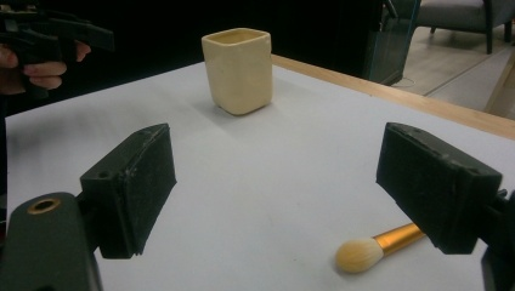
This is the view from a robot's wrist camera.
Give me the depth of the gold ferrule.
~8.1 inches
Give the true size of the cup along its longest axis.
~5.6 inches
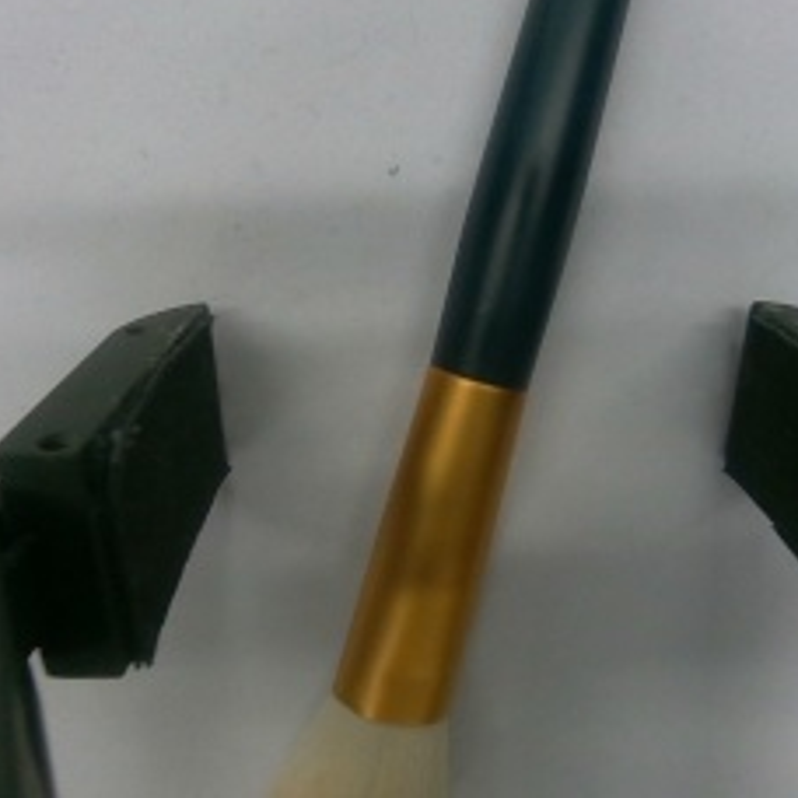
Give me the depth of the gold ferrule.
~3.7 inches
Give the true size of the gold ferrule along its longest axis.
~1.8 inches
